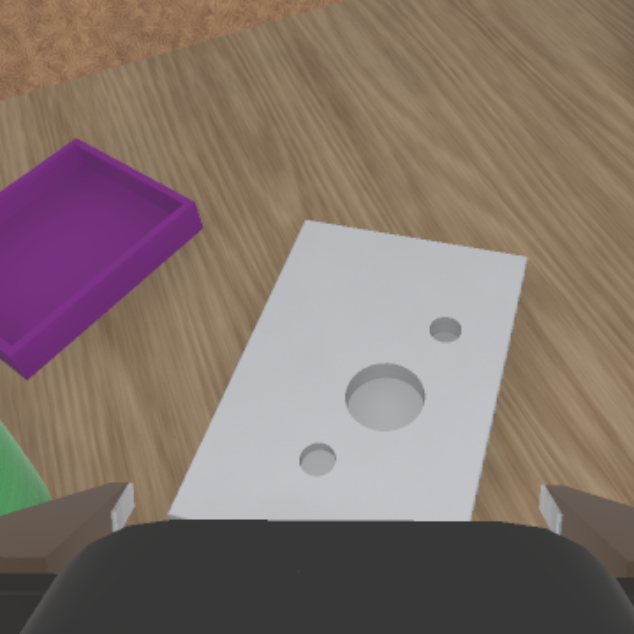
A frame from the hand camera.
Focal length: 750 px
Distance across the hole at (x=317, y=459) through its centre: 0.5 inches
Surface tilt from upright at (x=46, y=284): 90 deg
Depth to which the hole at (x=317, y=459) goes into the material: 0.2 inches
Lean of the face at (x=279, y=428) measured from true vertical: 90 deg
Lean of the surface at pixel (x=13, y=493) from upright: 2 deg
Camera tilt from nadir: 38 deg
